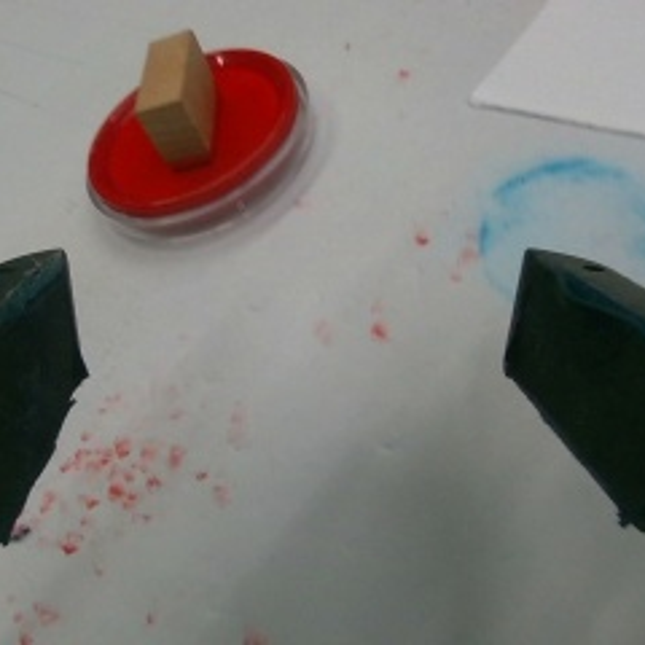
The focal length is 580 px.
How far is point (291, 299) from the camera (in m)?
0.158
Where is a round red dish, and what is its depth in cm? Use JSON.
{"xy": [138, 189], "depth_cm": 18.5}
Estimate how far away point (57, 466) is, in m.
0.156
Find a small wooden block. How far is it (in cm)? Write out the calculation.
Position in the image: (178, 87)
Opposite edges: (174, 36), (174, 165)
Size in the image = 165 - 36 = 129 px
Actual size ~ 3.9 cm
Distance = focal length * actual size / size in the image = 580 * 3.9 / 129 = 17.5 cm
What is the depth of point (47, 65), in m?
0.289
